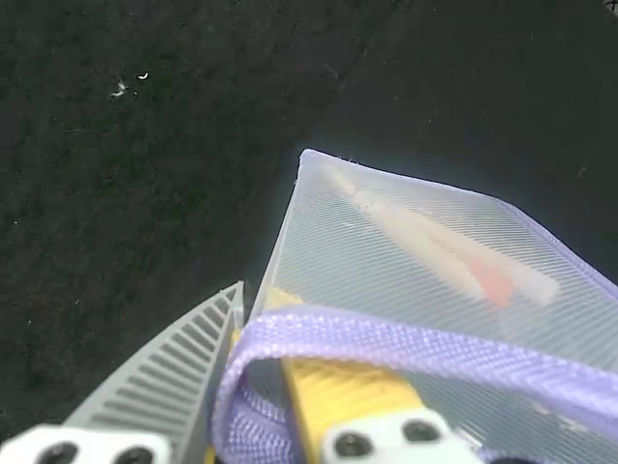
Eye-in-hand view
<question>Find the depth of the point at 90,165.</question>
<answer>Along the camera's viewing axis, the point at 90,165 is 25.7 cm out.</answer>
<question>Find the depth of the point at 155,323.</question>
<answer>Along the camera's viewing axis, the point at 155,323 is 26.4 cm out.</answer>
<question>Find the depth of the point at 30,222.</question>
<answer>Along the camera's viewing axis, the point at 30,222 is 25.1 cm out.</answer>
